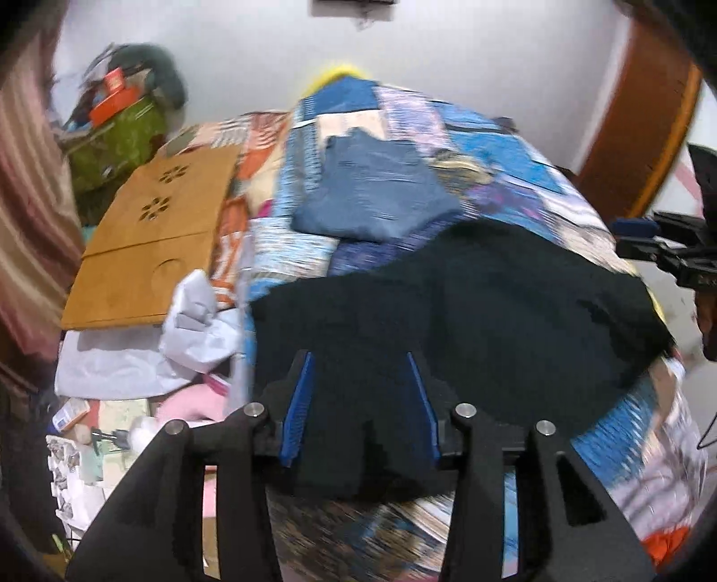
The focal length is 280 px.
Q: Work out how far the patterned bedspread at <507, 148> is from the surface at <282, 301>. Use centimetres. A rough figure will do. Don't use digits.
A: sixty-eight centimetres
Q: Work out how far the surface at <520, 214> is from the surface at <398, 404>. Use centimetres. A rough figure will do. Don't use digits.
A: thirty-six centimetres
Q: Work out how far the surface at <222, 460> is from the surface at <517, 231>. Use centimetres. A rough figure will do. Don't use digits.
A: thirty-two centimetres
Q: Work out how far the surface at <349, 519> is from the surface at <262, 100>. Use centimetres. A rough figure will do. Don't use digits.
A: one hundred sixty-four centimetres
